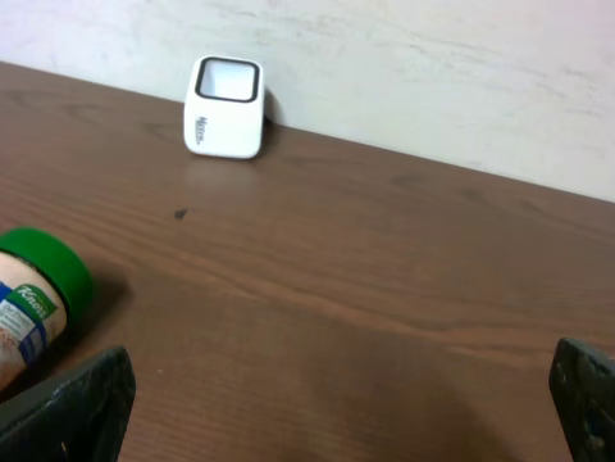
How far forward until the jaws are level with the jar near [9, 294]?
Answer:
Approximately 10.4 cm.
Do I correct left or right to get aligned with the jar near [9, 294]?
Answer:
The answer is left.
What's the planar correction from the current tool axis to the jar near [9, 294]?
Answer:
It's 16.6 cm left and 4.6 cm down in the gripper's frame.
